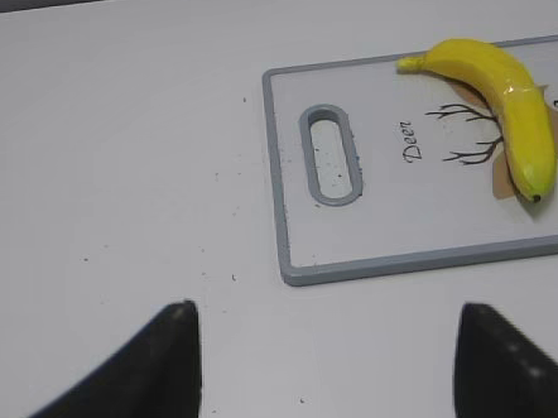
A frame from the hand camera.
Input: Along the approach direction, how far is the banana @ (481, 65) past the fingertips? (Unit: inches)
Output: About 16.0 inches along the axis.
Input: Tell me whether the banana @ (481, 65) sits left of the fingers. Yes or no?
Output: No
